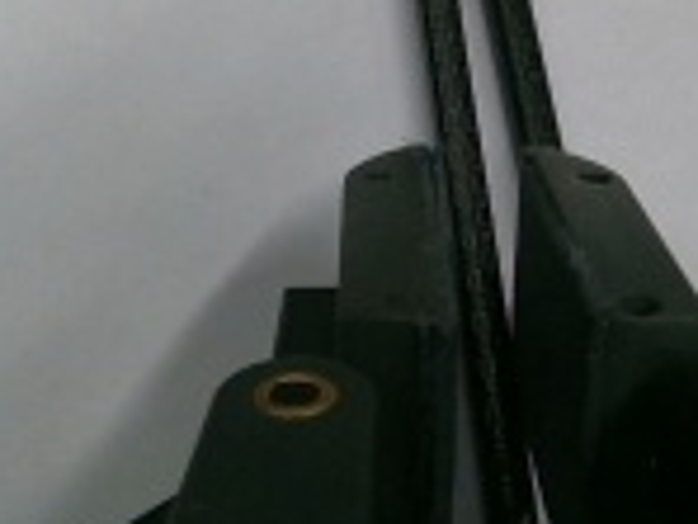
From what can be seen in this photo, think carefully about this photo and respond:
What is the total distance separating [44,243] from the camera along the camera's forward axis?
0.372 feet

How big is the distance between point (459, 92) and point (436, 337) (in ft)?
0.158

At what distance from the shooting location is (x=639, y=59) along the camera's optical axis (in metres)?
0.130

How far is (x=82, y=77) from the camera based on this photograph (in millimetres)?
122

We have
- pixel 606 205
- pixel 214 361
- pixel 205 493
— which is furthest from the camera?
pixel 214 361

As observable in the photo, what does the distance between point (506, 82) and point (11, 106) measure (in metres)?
0.058

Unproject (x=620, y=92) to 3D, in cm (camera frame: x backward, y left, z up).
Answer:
(-12.8, -3.5, 2.2)

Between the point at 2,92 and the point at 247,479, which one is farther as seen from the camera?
the point at 2,92

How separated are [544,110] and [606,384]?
4.5cm

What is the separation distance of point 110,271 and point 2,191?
0.016 meters

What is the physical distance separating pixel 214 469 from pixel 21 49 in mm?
79

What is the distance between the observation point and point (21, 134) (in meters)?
0.119

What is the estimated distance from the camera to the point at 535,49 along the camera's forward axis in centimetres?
11.8

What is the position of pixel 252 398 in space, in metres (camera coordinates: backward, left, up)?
(-0.067, 0.006, -0.009)

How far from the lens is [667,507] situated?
7.5cm

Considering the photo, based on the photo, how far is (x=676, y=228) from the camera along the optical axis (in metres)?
0.120

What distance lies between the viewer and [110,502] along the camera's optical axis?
4.04 inches

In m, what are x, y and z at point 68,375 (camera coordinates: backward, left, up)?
(-0.107, 0.029, -0.011)

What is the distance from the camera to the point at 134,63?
124mm

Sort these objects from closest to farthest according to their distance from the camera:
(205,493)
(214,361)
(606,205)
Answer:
(205,493)
(606,205)
(214,361)

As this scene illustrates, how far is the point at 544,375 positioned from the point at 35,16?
3.14 inches

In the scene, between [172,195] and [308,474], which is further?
[172,195]

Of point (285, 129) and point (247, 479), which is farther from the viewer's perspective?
point (285, 129)
